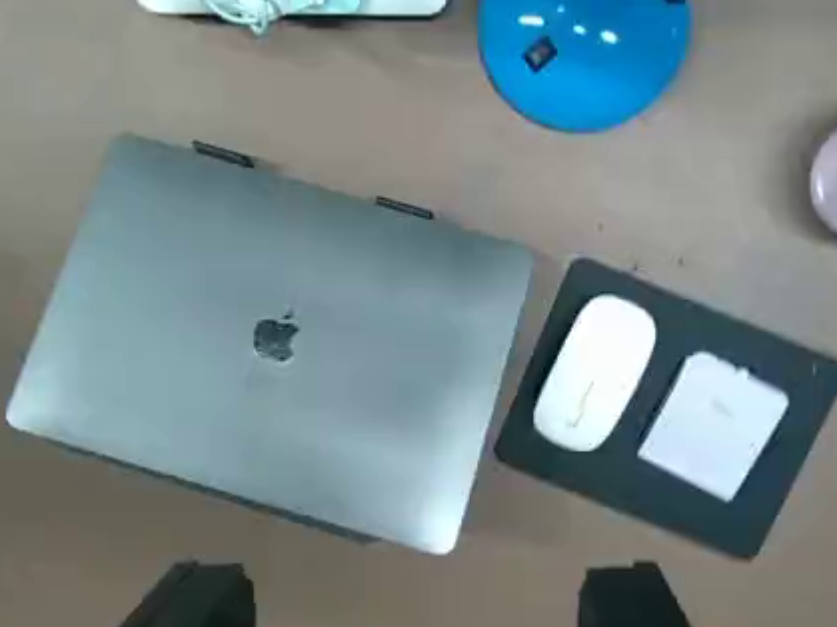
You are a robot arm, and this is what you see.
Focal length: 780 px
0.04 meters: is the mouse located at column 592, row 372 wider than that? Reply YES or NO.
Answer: YES
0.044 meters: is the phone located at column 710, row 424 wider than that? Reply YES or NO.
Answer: YES
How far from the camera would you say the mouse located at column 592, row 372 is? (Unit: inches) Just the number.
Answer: 20.9
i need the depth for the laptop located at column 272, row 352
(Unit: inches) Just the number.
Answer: 20.1
